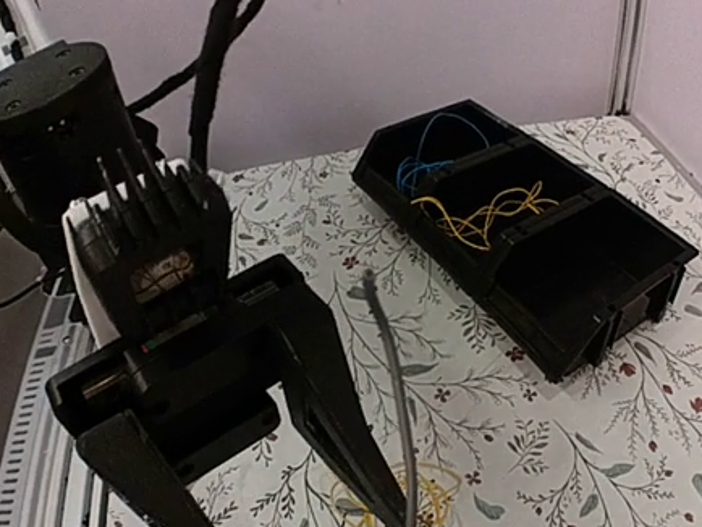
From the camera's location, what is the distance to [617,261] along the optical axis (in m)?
0.531

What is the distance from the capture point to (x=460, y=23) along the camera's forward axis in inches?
28.37

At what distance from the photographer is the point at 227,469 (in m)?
0.433

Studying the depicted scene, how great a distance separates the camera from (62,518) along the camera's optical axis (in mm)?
410

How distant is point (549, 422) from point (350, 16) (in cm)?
57.2

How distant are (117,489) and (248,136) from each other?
2.360ft

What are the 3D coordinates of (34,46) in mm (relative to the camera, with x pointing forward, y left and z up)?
(273, 189, 127)

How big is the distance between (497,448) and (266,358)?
11.37 inches

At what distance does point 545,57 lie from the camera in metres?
0.764

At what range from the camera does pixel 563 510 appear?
0.365 metres

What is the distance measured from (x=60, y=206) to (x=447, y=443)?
34.1 centimetres

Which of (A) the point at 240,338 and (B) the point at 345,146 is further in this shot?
(B) the point at 345,146

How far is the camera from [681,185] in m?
0.624

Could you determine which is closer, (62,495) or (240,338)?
(240,338)

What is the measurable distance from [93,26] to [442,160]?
20.33 inches

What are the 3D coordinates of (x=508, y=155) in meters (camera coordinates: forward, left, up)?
(0.583, -0.172, 0.119)

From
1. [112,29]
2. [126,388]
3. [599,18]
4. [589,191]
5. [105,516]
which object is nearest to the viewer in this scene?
[126,388]

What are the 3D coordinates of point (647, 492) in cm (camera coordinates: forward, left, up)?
(35.9, -22.8, -17.9)

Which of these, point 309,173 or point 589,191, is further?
point 309,173

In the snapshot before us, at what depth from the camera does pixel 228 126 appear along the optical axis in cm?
79.5

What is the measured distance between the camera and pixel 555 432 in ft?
1.360

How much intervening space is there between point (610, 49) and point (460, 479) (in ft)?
2.299

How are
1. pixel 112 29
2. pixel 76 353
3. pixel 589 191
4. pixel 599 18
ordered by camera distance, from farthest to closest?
1. pixel 599 18
2. pixel 112 29
3. pixel 76 353
4. pixel 589 191
